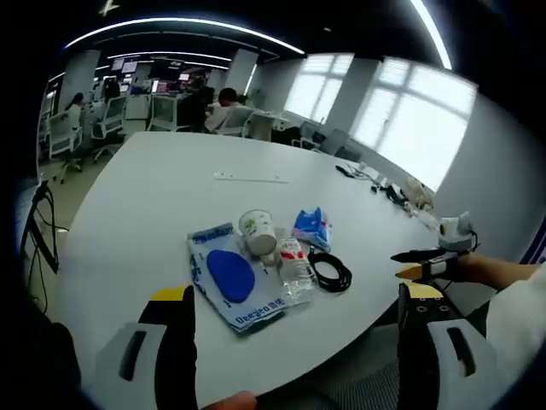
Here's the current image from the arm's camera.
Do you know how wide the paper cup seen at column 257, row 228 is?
2.3 inches
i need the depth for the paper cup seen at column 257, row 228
13.2 inches
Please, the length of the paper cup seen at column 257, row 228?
3.8 inches
